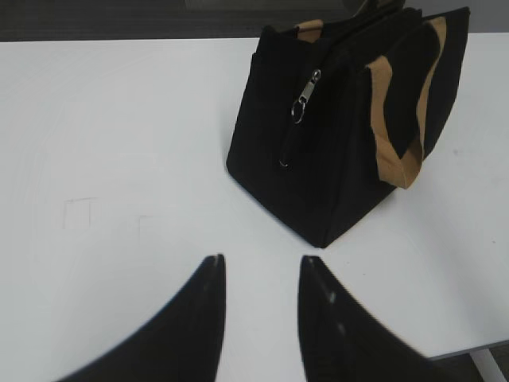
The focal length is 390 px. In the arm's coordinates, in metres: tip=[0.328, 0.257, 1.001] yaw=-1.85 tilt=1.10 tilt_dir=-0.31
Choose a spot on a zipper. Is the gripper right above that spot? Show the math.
Zipper: at (306, 97)
Spot straight below the gripper: below the picture
Offset right in the picture ≈ 0.039 m
Offset up in the picture ≈ 0.204 m
Picture right, in the arm's axes = (cos(yaw), sin(yaw)) = (cos(-1.85), sin(-1.85)) = (-0.276, -0.961)
Picture up, in the arm's axes = (-sin(yaw), cos(yaw)) = (0.961, -0.276)
Move = offset right × picture right + offset up × picture up = 0.039 × (-0.276, -0.961) + 0.204 × (0.961, -0.276) = (0.185, -0.094) m
New position = tip + move = (0.328, 0.257) + (0.185, -0.094) = (0.513, 0.163) m
Distance to move = √(0.185² + (-0.094)²) = 0.208 m
Lined up (within 0.02 m)? 0.208 ≥ 0.02, so no
